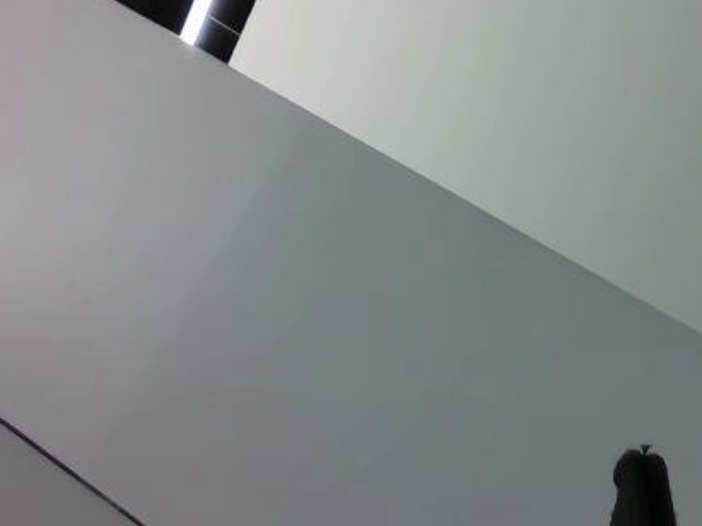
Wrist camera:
Is the surface at 453,26 less than 5 ft away from where the picture was taken? Return a boolean.
False
Depth estimate for the surface at 286,62, please. (in feet) Answer in a sentence.
Seen from the camera, the surface at 286,62 lies at a depth of 11 ft.
distance camera the surface at 313,274
(in feet) Answer in a sentence.
From the viewpoint of this photo, the surface at 313,274 is 3 ft away.
depth of the surface at 470,315
(in feet) Answer in a sentence.
The distance between the lens and the surface at 470,315 is 3 ft.
Checking: how far is the surface at 521,169 from my camera right now (feet)? Answer in a sentence.
Measured from the camera, the surface at 521,169 is 9 ft away.
Not the pixel distance, the real one: how far is the surface at 103,99 from the surface at 450,151 (feet)? Answer in a sentence.
distance from the surface at 103,99 to the surface at 450,151 is roughly 7 ft
How do the surface at 450,151 and the surface at 103,99 compare, which is closer to the camera? Answer in a sentence.
For the surface at 450,151 versus the surface at 103,99, closer to the camera is the surface at 103,99.
